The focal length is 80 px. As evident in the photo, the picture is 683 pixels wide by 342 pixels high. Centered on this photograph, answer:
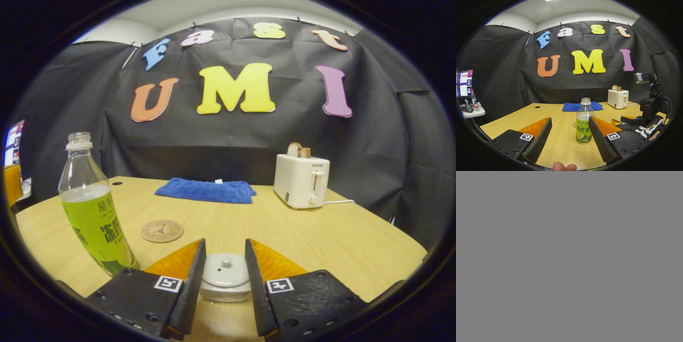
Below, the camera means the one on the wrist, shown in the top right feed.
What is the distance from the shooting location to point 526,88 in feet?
2.769

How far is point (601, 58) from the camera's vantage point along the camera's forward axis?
0.709 meters

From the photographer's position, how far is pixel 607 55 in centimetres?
69.6

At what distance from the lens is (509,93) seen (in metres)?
0.667

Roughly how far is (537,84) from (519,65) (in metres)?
0.413

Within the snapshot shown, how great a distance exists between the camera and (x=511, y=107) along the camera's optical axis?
65.8cm

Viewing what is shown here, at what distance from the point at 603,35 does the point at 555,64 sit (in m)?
0.748

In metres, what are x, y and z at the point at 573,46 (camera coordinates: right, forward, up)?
(0.049, 0.766, 0.502)

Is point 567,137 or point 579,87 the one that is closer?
point 567,137

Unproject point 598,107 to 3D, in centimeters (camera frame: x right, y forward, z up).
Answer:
(23.0, 55.5, -20.1)

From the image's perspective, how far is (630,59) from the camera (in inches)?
24.53

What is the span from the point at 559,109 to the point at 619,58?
863 mm

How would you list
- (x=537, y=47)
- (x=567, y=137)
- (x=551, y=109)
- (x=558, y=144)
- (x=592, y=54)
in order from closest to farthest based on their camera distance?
(x=558, y=144), (x=567, y=137), (x=551, y=109), (x=592, y=54), (x=537, y=47)

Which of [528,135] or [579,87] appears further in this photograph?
[579,87]

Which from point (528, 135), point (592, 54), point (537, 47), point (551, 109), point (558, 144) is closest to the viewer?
point (528, 135)

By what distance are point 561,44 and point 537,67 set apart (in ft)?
1.424

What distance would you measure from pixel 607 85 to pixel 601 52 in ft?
1.354

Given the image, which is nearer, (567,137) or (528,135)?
(528,135)

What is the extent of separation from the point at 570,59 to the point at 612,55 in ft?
1.590

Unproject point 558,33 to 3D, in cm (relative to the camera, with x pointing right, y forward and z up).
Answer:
(-15.9, 81.9, 82.5)

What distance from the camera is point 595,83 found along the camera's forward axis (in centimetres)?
72.2

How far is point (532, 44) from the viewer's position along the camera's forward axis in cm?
87.8

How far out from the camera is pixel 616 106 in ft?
1.615
